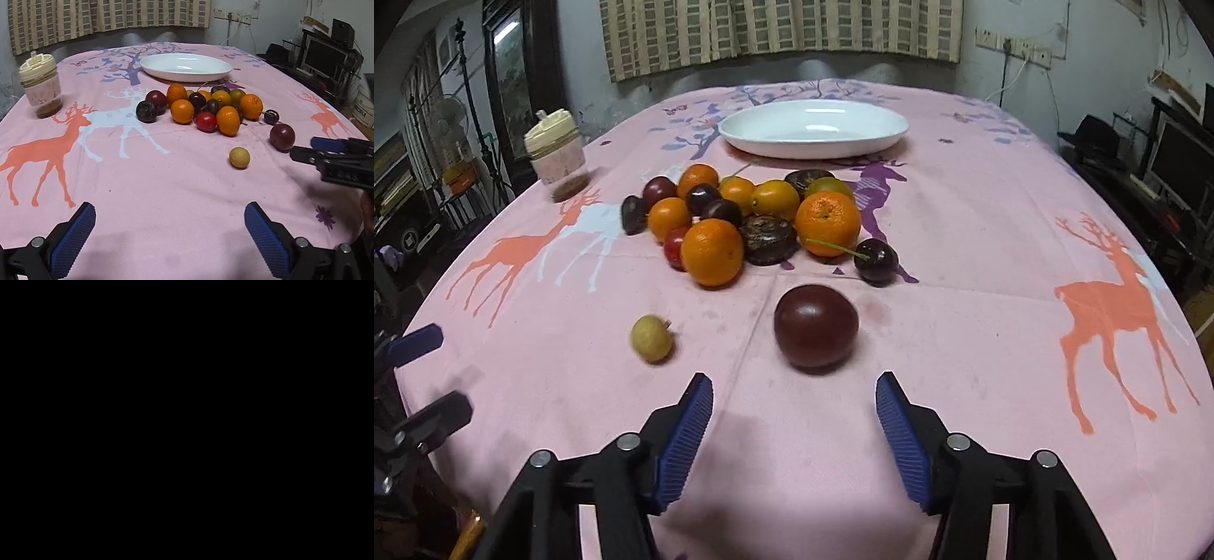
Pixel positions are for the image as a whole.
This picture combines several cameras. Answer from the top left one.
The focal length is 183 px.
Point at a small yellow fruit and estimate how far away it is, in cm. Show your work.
Position in the image: (239, 158)
Opposite edges: (239, 146), (239, 169)
Size in the image = 169 - 146 = 23 px
Actual size ≈ 2.7 cm
Distance = focal length × actual size / size in the image = 183 × 2.7 / 23 = 21.5 cm
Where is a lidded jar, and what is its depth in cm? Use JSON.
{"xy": [40, 89], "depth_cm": 26.3}
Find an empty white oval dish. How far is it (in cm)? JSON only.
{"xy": [185, 67], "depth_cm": 50.8}
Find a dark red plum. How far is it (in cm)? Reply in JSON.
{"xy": [282, 137], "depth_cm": 22.3}
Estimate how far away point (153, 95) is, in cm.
29.3
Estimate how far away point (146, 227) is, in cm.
15.4
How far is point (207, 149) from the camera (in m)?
0.235
